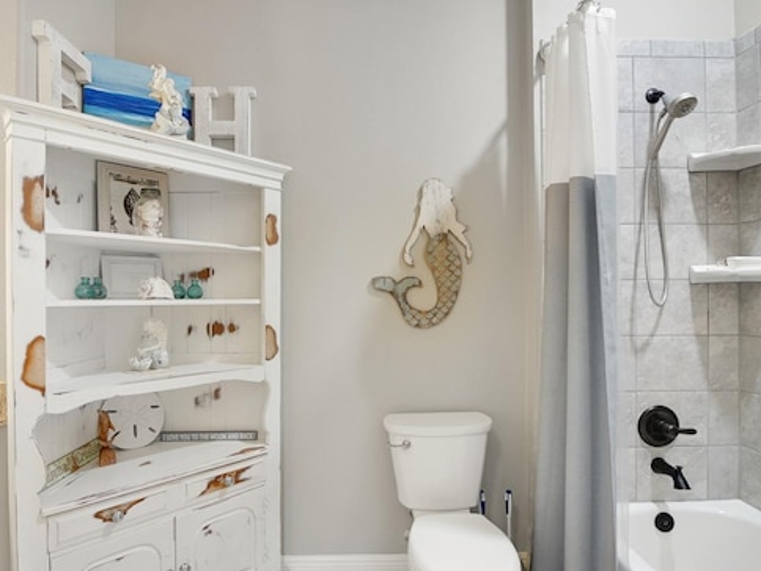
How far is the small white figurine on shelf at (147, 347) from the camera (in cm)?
170.4
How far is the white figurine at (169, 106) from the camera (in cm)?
165.1
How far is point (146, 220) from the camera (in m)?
1.676
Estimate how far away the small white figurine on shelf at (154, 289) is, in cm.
162.0
